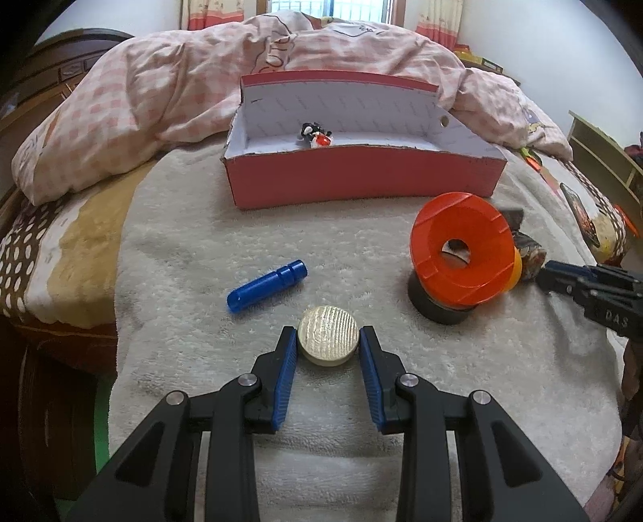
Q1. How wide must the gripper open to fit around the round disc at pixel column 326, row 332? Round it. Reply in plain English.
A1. It's about 1 inch across.

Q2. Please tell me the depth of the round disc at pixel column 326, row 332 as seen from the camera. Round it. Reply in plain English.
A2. 5 inches or so.

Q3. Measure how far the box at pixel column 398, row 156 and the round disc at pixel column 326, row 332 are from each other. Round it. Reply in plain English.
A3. About 6 inches apart.

